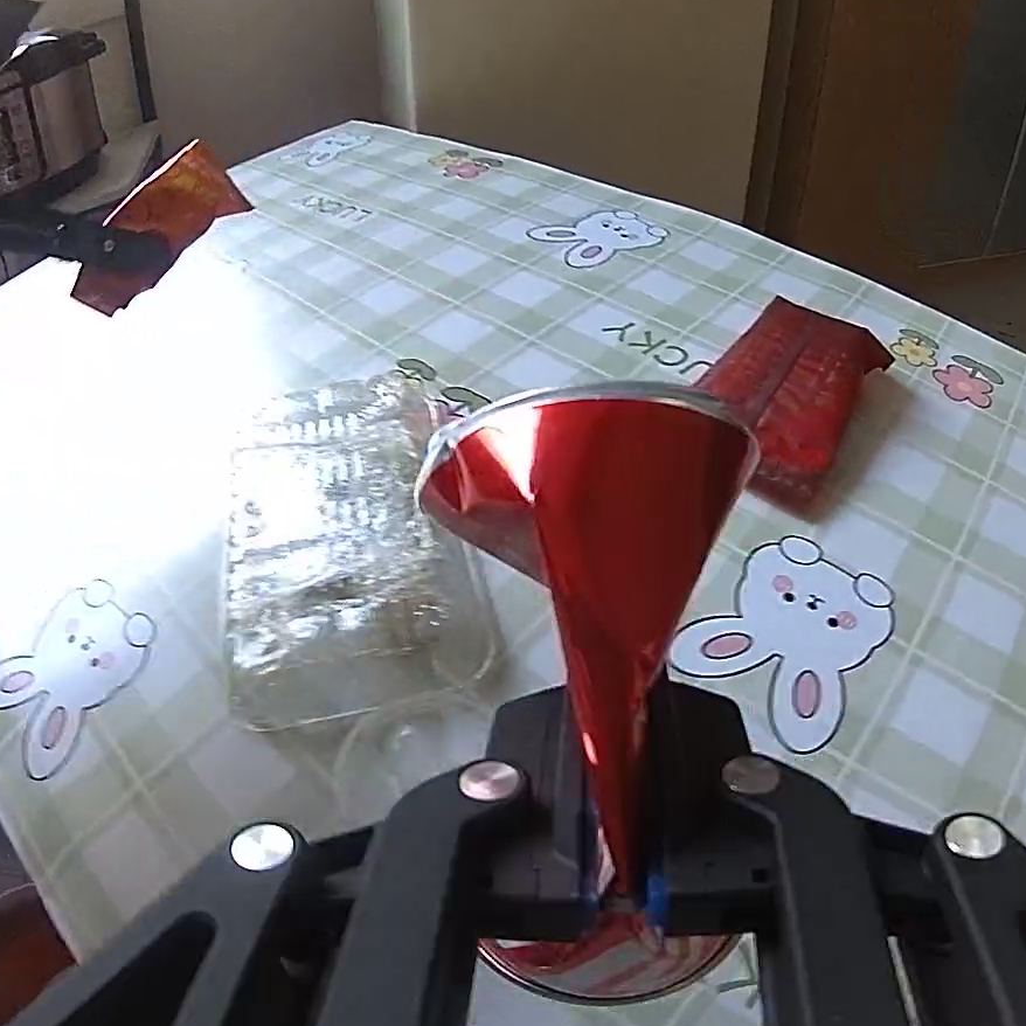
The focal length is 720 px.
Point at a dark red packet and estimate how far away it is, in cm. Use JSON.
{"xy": [792, 375], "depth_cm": 36.6}
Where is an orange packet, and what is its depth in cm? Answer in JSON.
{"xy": [188, 191], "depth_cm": 29.4}
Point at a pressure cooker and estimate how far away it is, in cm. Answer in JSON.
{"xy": [33, 132], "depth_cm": 67.6}
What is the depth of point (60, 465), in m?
0.330
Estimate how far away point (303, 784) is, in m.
0.224
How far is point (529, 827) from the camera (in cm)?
7.3
